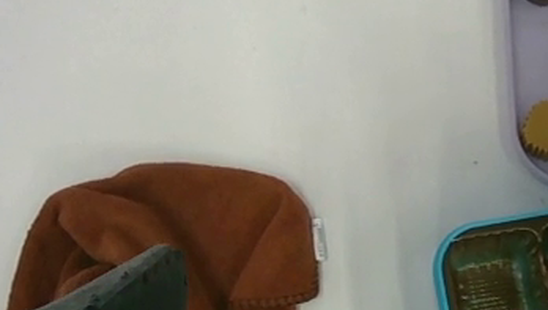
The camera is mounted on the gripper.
**need distance the spot at column 366, row 155 to the spot at column 444, row 265
Use cm. Reply in plain English.**
That's roughly 9.7 centimetres.

**How far into the scene is the spot at column 265, row 7, counting from the camera, in cm? Reply in plain English.**
About 41.6 centimetres from the camera.

**I want to know how far the spot at column 244, row 200 is from the camera. Use cm. Reply in plain English.**
The spot at column 244, row 200 sits about 36.9 centimetres away.

**Checking: how far is the spot at column 444, row 265 from my camera right now, in cm? Reply in plain English.**
It's roughly 29.0 centimetres from the lens.

**Tell me the distance from the viewpoint to the spot at column 378, row 35. Use cm. Reply in plain English.**
Roughly 39.2 centimetres from the viewpoint.

